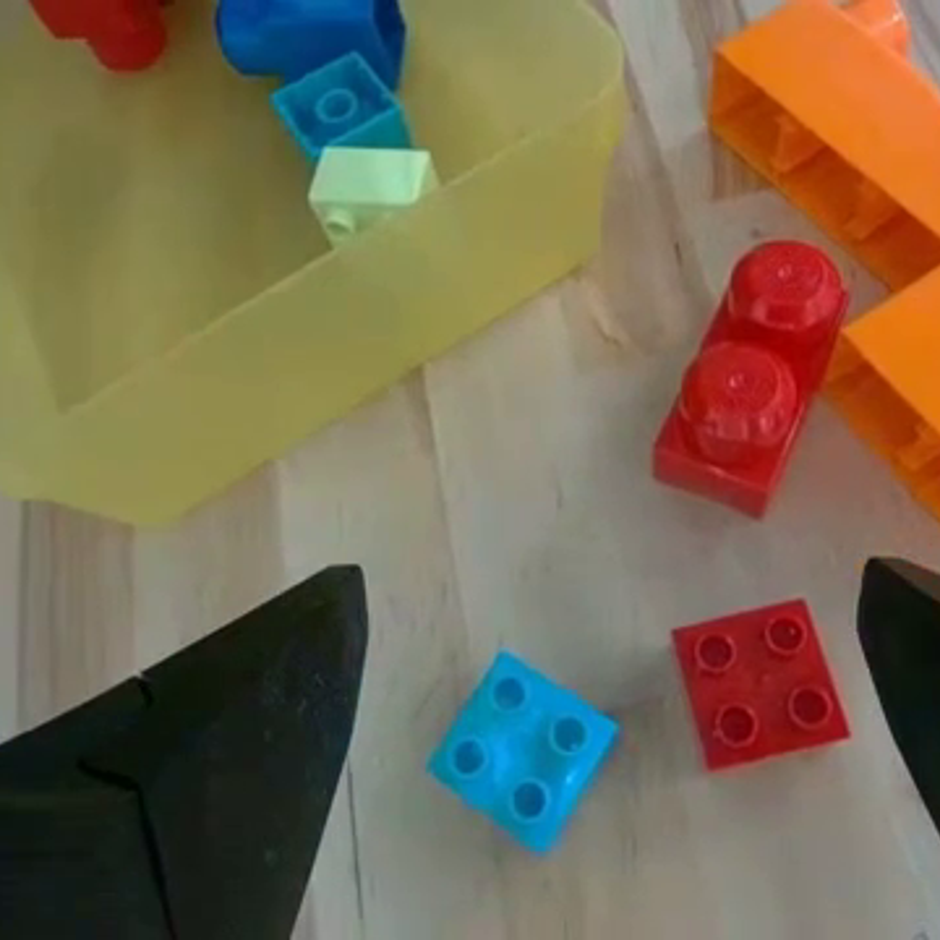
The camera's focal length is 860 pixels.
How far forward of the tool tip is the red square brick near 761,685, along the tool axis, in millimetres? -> about 62 mm
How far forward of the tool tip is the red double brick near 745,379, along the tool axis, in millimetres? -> about 95 mm
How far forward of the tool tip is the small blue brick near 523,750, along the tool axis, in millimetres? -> about 56 mm
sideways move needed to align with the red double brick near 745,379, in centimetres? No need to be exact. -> right by 3 cm
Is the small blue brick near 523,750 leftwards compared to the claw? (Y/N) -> Y
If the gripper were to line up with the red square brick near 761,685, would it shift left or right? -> right
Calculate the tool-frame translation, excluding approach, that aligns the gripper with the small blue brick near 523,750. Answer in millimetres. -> left by 17 mm; down by 68 mm
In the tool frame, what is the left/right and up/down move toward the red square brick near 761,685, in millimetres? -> right by 35 mm; down by 55 mm
